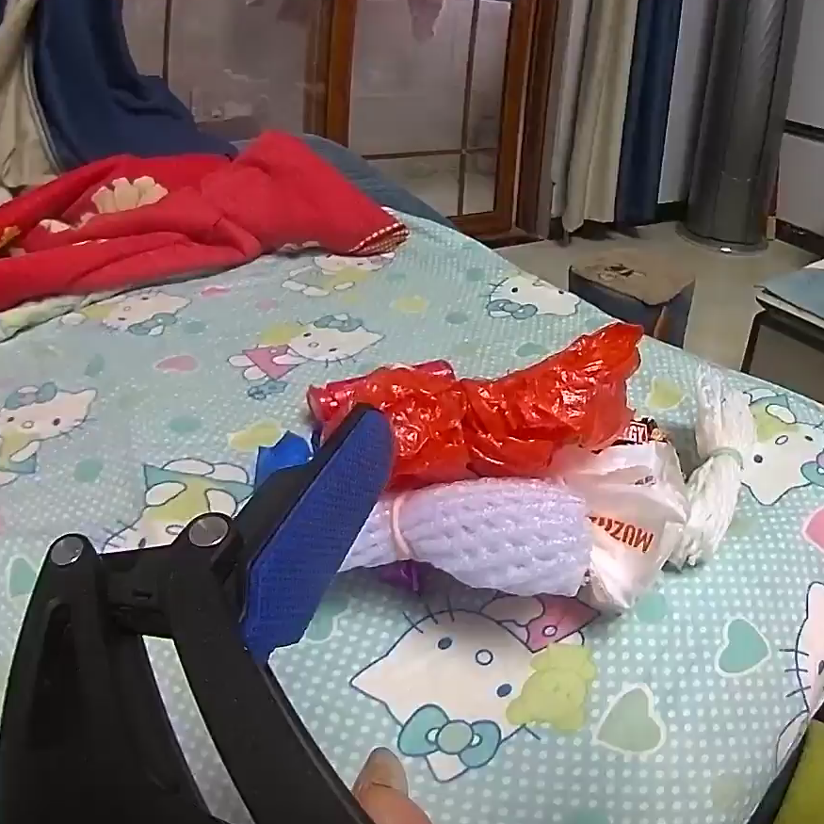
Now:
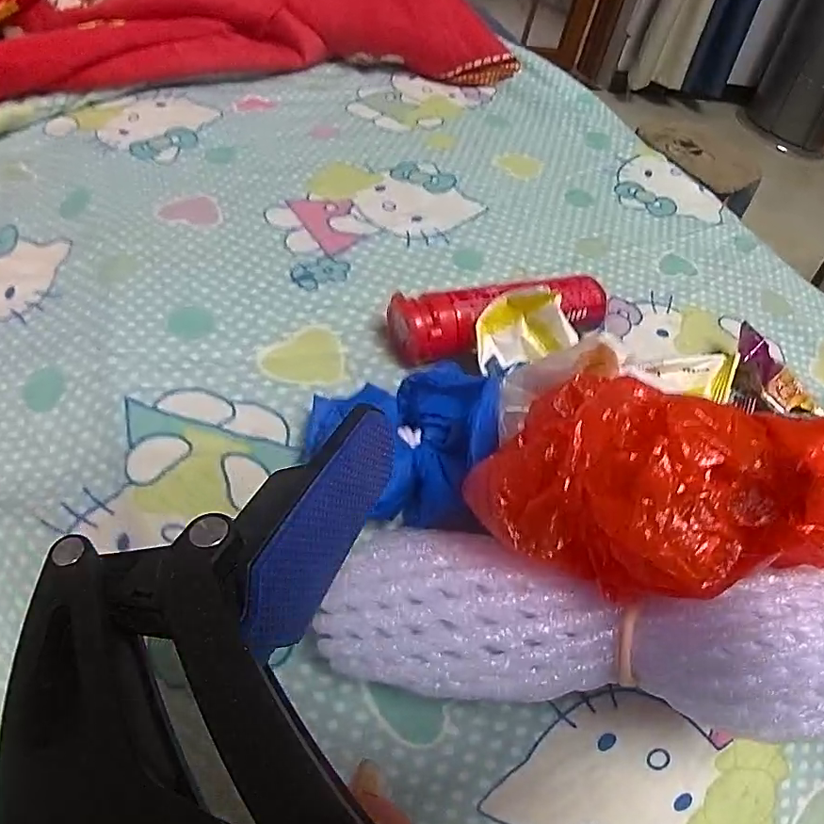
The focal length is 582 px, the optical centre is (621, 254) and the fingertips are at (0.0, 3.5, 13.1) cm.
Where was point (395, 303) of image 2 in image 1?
[309, 393]
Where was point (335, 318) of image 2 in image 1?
[278, 413]
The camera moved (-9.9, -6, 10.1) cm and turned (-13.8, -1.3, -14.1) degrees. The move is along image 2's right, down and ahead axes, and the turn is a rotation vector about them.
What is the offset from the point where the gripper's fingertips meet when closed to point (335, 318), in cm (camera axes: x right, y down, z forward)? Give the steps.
Match in image 1: (278, 413)
Lens distortion: too large to triangulate
Estimated depth ≈ 23.5 cm
Right of the camera ≈ -12.7 cm
Down from the camera ≈ 2.8 cm
Offset = (right, down, depth) - fingertips = (-12.7, 2.8, 23.5) - (0.0, 3.5, 13.1) = (-12.7, -0.7, 10.4) cm
Between the fingers? no
